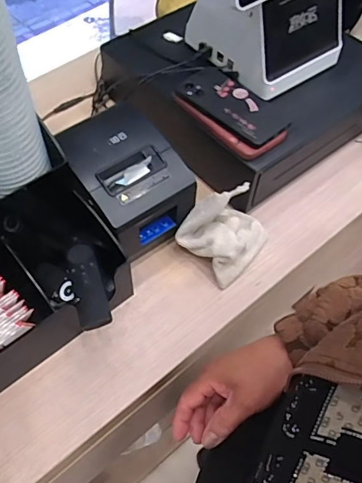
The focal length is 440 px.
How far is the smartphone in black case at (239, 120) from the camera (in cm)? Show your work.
Endpoints: (185, 80), (276, 146)
Physical size ≈ 15.7 cm
Apparent size = √((276 − 185)² + (146 − 80)²) = 112 px
Distance = focal length × physical size / apparent size = 440 × 15.7 / 112 = 61.7 cm
